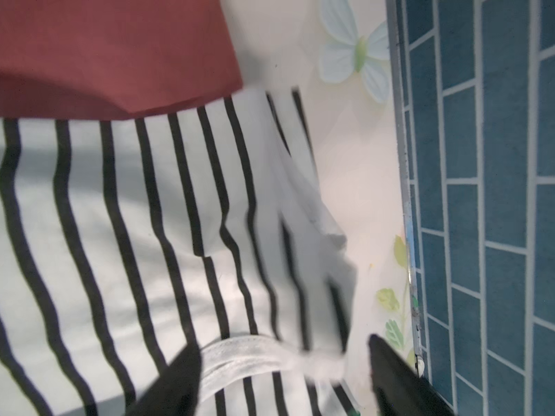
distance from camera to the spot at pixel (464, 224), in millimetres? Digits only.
277
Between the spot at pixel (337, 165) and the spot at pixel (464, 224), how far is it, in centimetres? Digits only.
17.8
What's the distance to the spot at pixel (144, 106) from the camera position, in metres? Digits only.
0.155
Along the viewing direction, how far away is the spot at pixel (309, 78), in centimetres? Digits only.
22.5
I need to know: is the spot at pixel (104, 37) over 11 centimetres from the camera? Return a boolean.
true
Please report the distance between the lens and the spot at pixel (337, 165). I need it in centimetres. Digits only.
24.3
